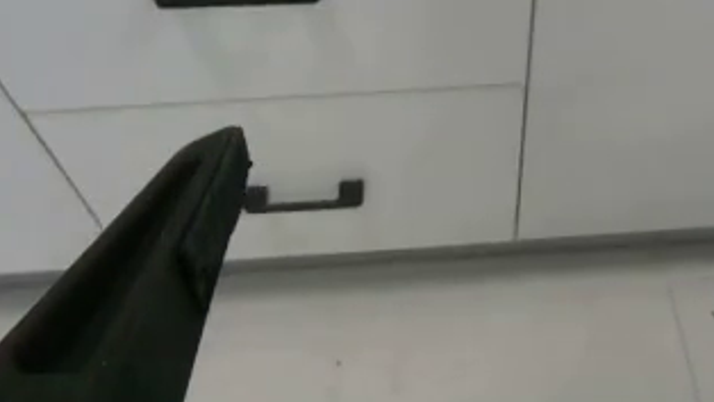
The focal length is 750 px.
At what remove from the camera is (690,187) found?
62.9cm

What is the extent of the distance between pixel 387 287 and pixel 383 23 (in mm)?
361

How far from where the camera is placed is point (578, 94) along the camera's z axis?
543 millimetres

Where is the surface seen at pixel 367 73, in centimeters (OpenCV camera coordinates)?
(0.9, -9.0, 53.4)

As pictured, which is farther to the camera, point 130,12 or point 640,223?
point 640,223

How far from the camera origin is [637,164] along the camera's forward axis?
0.60 m

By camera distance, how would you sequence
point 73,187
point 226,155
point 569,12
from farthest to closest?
1. point 73,187
2. point 569,12
3. point 226,155

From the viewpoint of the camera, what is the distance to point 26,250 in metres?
0.72

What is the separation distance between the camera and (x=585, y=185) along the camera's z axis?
627mm

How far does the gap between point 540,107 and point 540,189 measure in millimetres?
101

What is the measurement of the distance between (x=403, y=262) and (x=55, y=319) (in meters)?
0.72

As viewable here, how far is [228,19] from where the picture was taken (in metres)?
0.51

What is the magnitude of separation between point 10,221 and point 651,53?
546mm

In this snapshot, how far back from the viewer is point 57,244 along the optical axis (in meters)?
0.71

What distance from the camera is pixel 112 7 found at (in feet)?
1.65

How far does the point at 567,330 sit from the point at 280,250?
0.975 ft

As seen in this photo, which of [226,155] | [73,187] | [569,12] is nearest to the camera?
[226,155]

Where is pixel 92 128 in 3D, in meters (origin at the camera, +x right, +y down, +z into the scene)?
(-0.193, -0.054, 0.592)

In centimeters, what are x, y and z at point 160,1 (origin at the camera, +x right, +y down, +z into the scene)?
(-11.5, -11.9, 46.9)

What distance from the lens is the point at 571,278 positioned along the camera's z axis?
0.77m

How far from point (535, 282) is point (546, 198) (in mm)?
162
